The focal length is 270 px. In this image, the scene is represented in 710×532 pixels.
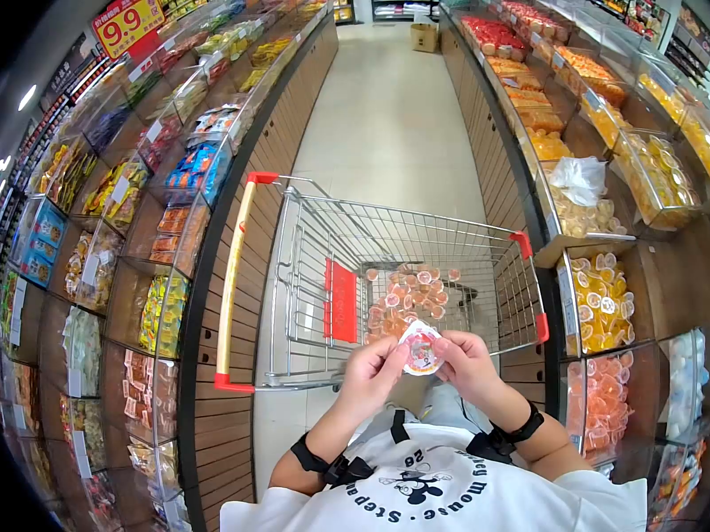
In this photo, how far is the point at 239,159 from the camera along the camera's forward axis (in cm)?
116.8

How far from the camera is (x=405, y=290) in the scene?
96.0 cm

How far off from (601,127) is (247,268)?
1.68 metres

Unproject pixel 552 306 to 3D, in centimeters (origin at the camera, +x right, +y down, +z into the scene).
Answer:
(62.9, 13.6, 70.2)

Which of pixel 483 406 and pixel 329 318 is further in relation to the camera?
pixel 329 318

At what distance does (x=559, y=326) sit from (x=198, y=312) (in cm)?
124.8

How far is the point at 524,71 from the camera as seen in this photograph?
989 millimetres

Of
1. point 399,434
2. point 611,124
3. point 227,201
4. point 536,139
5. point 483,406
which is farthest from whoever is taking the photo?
point 227,201

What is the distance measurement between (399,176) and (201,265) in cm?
125.8

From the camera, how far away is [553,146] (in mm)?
826

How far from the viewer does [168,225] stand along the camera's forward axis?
3.052 ft

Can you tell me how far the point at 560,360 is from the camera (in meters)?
0.60

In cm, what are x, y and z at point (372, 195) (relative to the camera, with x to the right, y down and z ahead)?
(10.3, -42.8, 162.9)

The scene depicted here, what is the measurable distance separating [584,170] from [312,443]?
3.242 ft

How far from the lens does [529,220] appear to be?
0.87 m

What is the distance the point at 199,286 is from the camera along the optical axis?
92.6cm

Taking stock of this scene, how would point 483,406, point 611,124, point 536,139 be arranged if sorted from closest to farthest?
point 483,406, point 611,124, point 536,139

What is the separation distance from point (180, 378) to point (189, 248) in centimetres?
47.0

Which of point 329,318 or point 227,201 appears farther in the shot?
point 227,201

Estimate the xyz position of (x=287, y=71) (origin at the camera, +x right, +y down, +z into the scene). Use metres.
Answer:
(-0.504, -1.324, 1.491)

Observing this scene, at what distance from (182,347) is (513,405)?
99.1 cm

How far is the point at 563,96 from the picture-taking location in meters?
0.76
